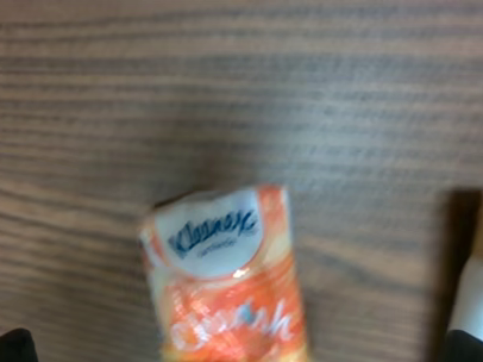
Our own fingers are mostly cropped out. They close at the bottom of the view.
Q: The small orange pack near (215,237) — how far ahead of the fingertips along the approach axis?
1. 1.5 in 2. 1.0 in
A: 1
